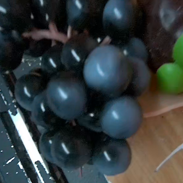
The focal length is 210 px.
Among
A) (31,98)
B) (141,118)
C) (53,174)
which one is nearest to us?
(141,118)

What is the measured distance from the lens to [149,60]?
0.11m

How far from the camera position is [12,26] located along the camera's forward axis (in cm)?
10.0

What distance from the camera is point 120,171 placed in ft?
0.29

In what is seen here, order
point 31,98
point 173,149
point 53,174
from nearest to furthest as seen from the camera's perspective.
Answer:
point 31,98, point 173,149, point 53,174

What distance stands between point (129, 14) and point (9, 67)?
0.06 metres

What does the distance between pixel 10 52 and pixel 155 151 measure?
0.13m

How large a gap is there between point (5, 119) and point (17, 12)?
0.13 meters

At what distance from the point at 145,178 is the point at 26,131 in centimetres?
11.5

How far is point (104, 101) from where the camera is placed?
0.283ft

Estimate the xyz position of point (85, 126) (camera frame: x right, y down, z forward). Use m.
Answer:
(-0.002, 0.015, 0.095)

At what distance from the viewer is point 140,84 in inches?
3.50

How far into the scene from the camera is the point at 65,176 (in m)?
0.18

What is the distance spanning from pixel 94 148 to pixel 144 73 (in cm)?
3.9

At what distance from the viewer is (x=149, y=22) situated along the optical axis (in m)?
0.10

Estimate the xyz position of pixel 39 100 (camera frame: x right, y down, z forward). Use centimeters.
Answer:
(-2.4, 0.4, 9.8)

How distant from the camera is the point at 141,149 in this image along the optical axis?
16.6cm

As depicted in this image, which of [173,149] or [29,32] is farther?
[173,149]

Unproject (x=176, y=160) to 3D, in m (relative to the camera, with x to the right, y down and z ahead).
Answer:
(0.070, 0.053, 0.157)

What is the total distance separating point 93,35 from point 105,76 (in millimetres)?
36

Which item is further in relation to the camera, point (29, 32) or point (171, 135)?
point (171, 135)

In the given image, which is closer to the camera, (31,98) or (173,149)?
(31,98)

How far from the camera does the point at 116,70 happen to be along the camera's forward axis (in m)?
0.08
